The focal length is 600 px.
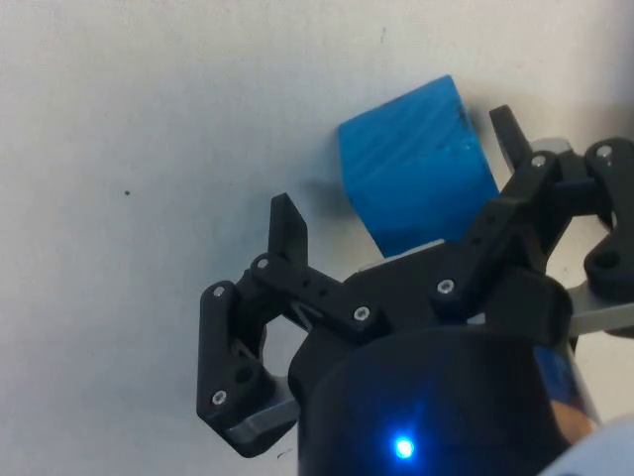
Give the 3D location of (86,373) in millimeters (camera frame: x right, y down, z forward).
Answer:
(-137, 74, 359)

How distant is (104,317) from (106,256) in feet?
0.15

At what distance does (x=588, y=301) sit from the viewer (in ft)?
0.47

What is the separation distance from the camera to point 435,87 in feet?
0.76

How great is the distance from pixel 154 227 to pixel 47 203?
1.90 inches

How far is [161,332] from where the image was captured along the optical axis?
336mm

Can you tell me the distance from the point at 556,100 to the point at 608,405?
223 millimetres

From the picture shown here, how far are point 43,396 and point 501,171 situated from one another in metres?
0.30

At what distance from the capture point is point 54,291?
31.5 centimetres

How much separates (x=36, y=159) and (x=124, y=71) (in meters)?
0.06

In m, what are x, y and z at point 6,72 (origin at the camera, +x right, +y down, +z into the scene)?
(-0.123, -0.069, 0.238)

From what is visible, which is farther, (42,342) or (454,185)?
(42,342)

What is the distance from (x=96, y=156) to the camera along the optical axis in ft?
0.86

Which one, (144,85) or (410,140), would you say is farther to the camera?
(144,85)

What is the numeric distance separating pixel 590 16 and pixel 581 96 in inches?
1.27

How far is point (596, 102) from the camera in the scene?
24.5cm

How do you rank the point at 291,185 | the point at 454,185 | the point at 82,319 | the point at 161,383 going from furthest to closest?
the point at 161,383 > the point at 82,319 > the point at 291,185 > the point at 454,185

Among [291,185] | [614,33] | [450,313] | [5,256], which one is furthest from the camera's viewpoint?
[5,256]

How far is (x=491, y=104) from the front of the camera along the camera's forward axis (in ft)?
0.81

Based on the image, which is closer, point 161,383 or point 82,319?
point 82,319

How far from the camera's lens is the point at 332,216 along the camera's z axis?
0.928ft

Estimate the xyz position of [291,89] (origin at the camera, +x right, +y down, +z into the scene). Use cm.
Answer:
(-1.1, -6.4, 24.2)

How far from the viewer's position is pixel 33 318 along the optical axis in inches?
12.93
